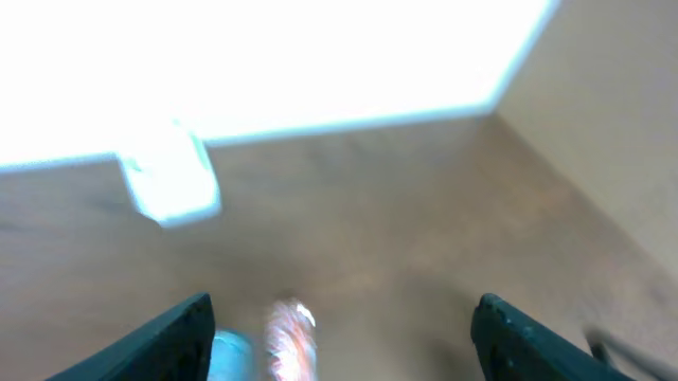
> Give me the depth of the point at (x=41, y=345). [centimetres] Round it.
34 centimetres
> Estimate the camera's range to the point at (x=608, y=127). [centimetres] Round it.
68 centimetres
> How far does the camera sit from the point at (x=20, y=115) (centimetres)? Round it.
44 centimetres
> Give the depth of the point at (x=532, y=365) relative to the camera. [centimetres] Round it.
7 centimetres
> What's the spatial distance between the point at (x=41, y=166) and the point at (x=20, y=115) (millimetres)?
69 millimetres
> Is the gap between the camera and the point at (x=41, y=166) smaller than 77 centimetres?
yes
